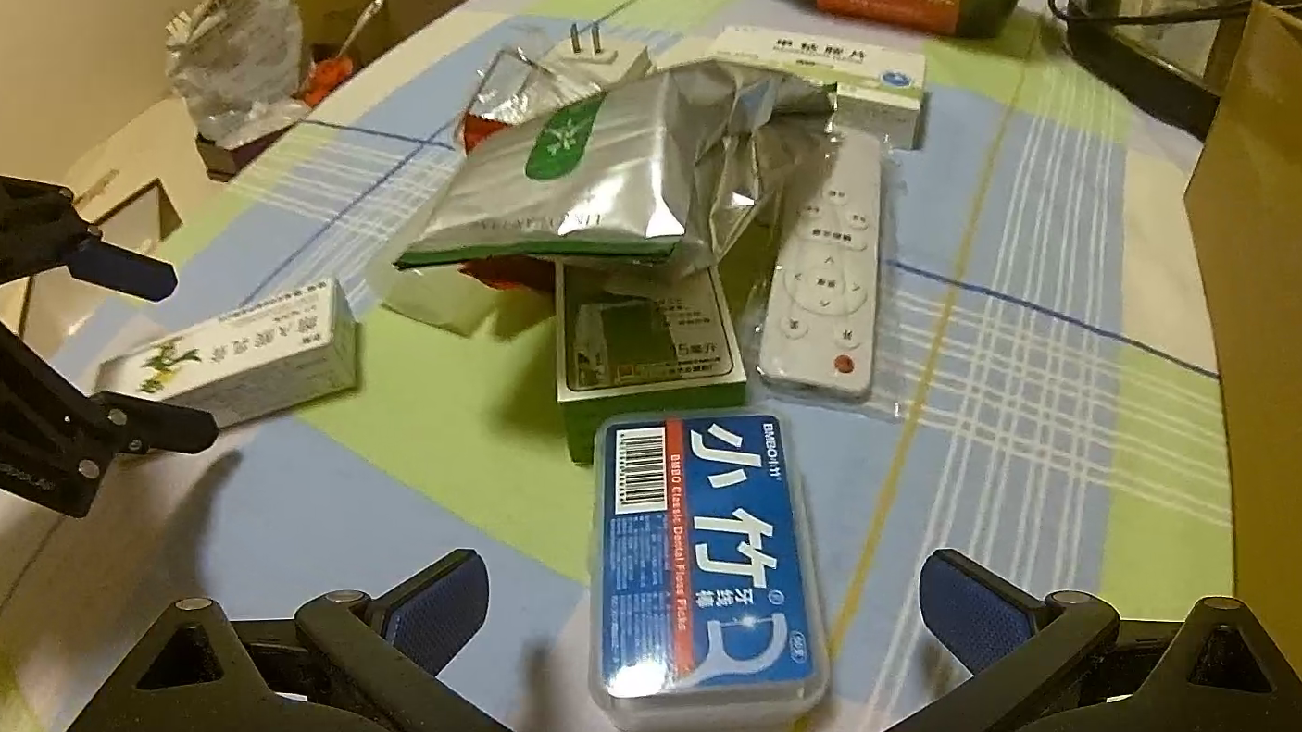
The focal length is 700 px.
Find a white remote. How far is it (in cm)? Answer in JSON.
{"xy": [828, 266], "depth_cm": 25.5}
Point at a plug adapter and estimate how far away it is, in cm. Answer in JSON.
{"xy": [597, 55], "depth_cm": 34.0}
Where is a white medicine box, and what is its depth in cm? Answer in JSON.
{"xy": [838, 68], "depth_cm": 33.5}
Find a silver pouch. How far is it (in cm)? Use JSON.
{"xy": [587, 165], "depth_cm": 17.5}
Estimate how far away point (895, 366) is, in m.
0.242
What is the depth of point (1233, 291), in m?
0.229
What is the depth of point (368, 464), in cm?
22.0
